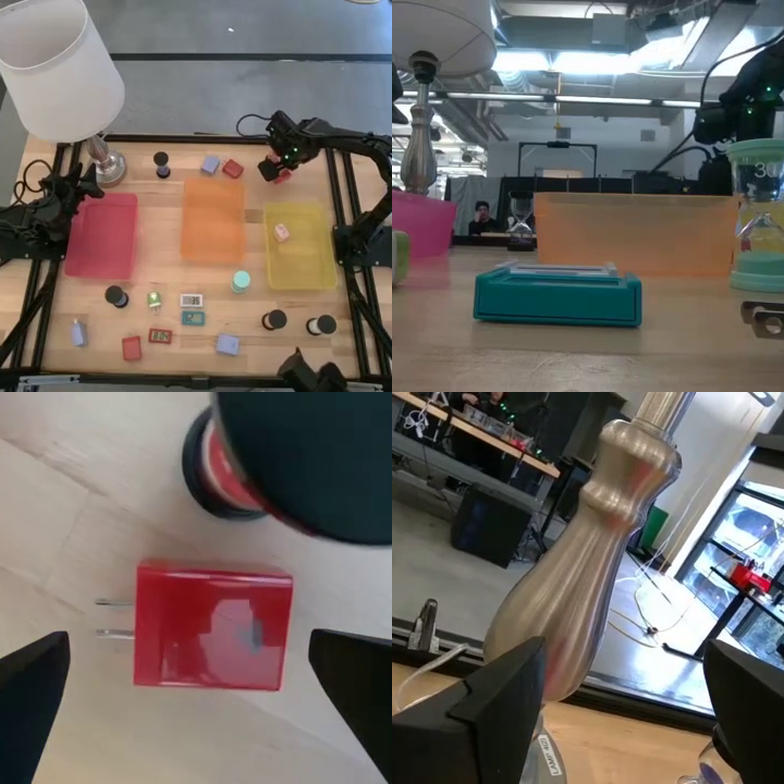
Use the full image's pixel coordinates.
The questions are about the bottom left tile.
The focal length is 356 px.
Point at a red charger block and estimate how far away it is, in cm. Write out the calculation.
Pixel: (214, 625)
Opposite edges: (135, 621), (287, 631)
Apparent size = √((287 - 135)² + (631 - 621)²) = 152 px
Actual size ≈ 5.5 cm
Depth = focal length × actual size / apparent size = 356 × 5.5 / 152 = 12.9 cm
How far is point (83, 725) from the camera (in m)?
0.165
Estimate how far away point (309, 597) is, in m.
0.150
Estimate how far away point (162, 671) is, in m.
0.131
